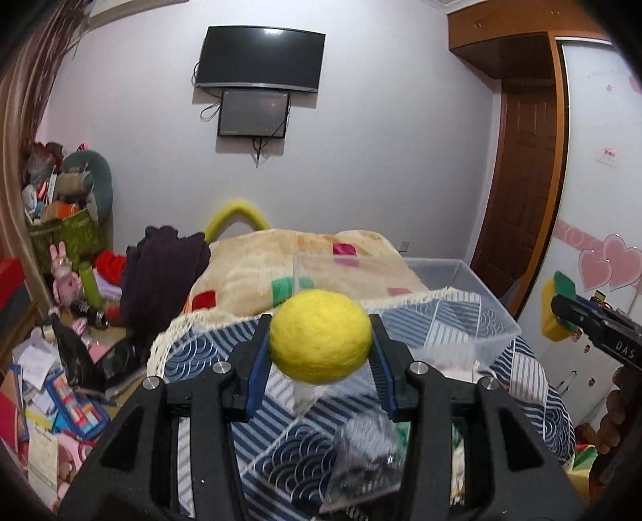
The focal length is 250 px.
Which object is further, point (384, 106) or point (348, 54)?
point (384, 106)

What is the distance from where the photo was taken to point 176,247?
680 millimetres

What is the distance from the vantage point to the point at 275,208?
4.984 feet

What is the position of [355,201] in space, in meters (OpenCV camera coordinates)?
(0.230, -0.394, 1.647)

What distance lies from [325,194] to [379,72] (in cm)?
95.6

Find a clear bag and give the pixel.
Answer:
(369,453)

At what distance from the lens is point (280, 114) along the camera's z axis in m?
1.208

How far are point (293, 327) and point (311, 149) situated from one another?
149.4 centimetres

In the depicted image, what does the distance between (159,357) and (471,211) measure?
2.459 m

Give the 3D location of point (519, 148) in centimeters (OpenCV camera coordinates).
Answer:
(170.0, -95.7, 144.3)

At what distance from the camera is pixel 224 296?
0.546 meters

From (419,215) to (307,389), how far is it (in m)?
1.887

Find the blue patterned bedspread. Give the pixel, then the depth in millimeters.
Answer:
(201, 353), 234 millimeters

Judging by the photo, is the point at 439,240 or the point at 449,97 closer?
the point at 449,97

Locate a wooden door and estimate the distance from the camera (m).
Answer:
(522, 192), 1.498 m

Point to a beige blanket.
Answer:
[289,261]

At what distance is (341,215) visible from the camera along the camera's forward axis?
5.458 feet

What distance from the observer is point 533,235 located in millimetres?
1418

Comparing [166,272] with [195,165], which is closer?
[166,272]

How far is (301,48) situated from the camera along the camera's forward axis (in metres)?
1.051

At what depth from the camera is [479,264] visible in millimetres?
2030

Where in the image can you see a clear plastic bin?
(454, 317)

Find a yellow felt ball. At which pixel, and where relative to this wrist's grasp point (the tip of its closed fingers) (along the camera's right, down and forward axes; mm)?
(320, 336), offset (0, -5, -37)
